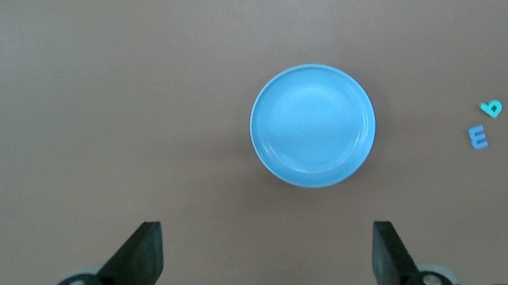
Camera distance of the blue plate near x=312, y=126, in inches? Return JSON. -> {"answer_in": 23.1}
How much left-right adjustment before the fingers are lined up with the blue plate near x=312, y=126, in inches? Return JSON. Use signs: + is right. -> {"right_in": 1.8}
